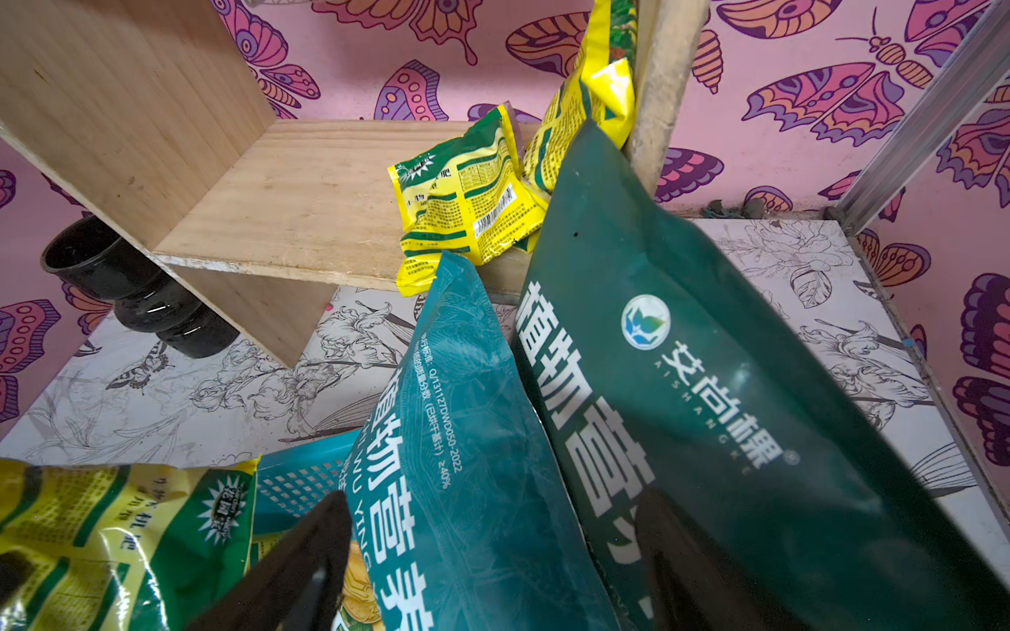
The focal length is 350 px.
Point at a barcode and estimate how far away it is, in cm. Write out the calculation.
Position in the image: (482, 224)
Opposite edges: (475, 234), (513, 190)
Size in the image = sqrt((513 - 475)^2 + (234 - 190)^2) = 58 px
True size: about 3.7 cm
Distance from the camera = focal length * true size / size in the image = 350 * 3.7 / 58 = 22.3 cm
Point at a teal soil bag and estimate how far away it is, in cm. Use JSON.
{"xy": [682, 395], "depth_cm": 11.9}
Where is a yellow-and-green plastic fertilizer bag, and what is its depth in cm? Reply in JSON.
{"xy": [124, 544], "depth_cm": 17.7}
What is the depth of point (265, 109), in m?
0.385
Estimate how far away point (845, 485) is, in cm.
8.3
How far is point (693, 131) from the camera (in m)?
0.491
